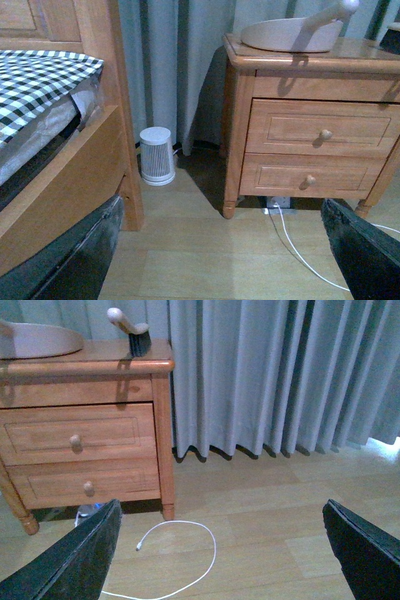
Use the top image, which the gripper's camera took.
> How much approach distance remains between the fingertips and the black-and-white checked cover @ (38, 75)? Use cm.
30.1
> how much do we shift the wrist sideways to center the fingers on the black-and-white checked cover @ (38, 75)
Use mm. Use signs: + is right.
-249
